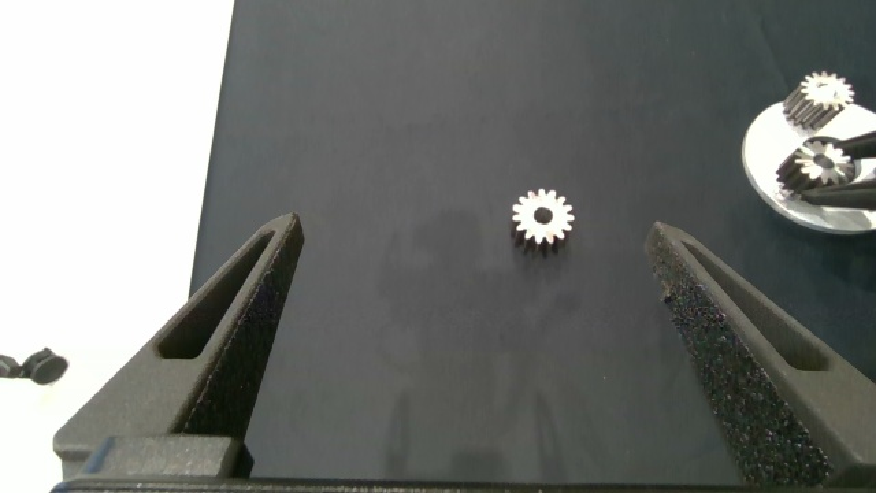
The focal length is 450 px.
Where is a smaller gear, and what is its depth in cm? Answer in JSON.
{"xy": [823, 95], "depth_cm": 40.1}
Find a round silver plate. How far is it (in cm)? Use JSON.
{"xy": [774, 137], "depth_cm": 41.8}
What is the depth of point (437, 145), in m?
0.444
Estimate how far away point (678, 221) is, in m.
0.396
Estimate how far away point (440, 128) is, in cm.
45.2
